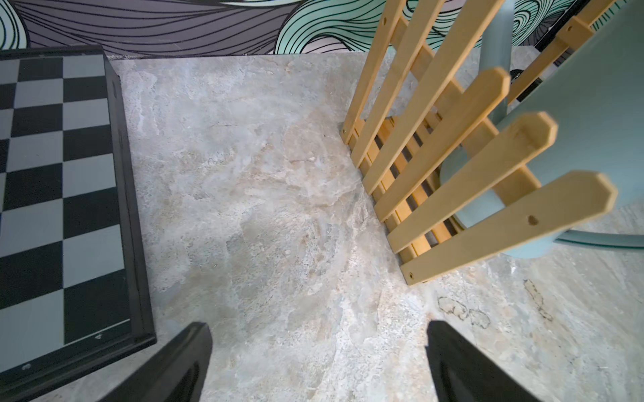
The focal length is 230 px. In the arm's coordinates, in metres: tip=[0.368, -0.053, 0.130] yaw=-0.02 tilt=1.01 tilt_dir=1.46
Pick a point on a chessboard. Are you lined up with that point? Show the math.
Chessboard: pixel (72, 288)
Where the gripper would land if lowered straight down: (297, 340)
Offset right in the picture ≈ -0.161 m
Offset up in the picture ≈ 0.029 m
Picture right, in the arm's axes = (cos(yaw), sin(yaw)) = (cos(-0.02), sin(-0.02)) = (1.000, -0.020)
Picture up, in the arm's axes = (-sin(yaw), cos(yaw)) = (0.020, 1.000)
Move = offset right · picture right + offset up · picture up = -0.161 · (1.000, -0.020) + 0.029 · (0.020, 1.000) = (-0.160, 0.032) m
New position = tip + move = (0.368, -0.053) + (-0.160, 0.032) = (0.208, -0.021) m
Distance to move = √((-0.160)² + 0.032²) = 0.163 m
Lined up (within 0.02 m)? 0.163 ≥ 0.02, so no
